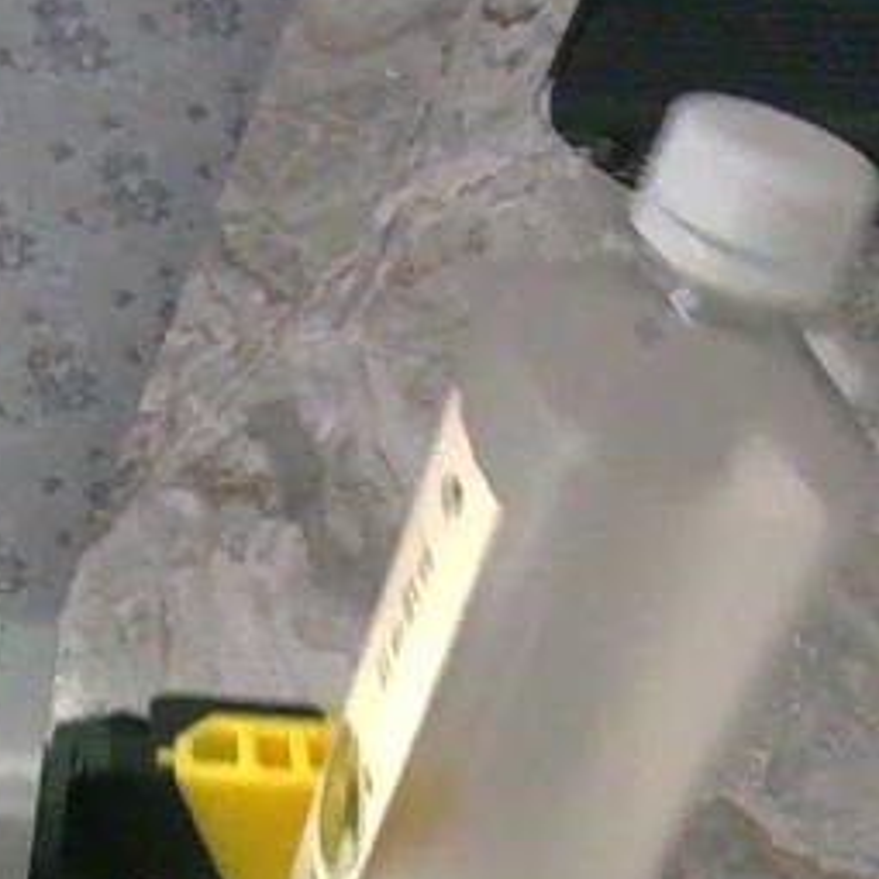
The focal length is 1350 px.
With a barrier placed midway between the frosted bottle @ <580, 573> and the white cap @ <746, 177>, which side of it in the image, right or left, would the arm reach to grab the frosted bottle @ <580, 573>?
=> left
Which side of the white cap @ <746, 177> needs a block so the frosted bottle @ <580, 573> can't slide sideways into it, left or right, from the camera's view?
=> left
